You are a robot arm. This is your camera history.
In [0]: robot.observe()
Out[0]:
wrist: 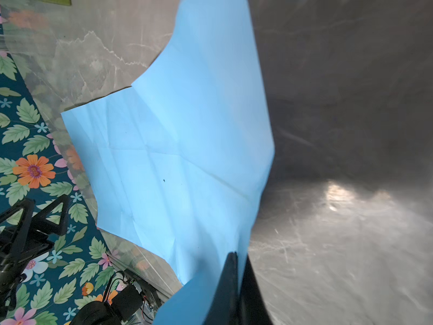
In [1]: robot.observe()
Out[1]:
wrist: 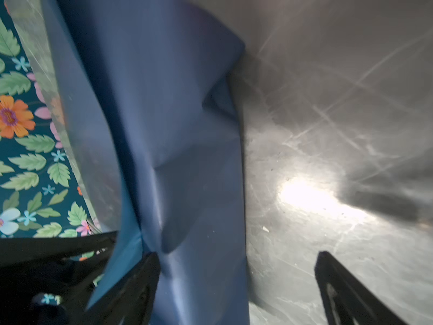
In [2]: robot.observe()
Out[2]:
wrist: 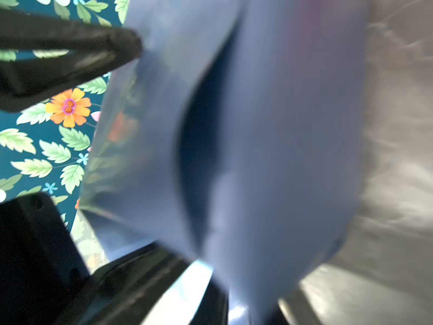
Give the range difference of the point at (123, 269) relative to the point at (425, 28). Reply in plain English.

The camera's distance to the point at (123, 269) is greater than its distance to the point at (425, 28) by 38 mm.

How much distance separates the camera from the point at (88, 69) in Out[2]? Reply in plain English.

Measured from the camera, the point at (88, 69) in Out[2] is 91 mm away.

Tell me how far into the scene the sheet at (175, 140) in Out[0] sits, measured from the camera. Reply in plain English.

The camera is separated from the sheet at (175, 140) in Out[0] by 175 mm.

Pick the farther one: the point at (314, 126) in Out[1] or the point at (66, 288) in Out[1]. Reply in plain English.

Comparing how far the point at (314, 126) in Out[1] and the point at (66, 288) in Out[1] are from the camera, the farther is the point at (66, 288) in Out[1].

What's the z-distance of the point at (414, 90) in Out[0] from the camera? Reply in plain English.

The camera is separated from the point at (414, 90) in Out[0] by 64 mm.

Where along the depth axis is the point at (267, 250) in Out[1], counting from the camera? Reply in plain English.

Looking through the camera, the point at (267, 250) in Out[1] is about 161 mm away.

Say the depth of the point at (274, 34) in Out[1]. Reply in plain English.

The point at (274, 34) in Out[1] has a depth from the camera of 101 mm.

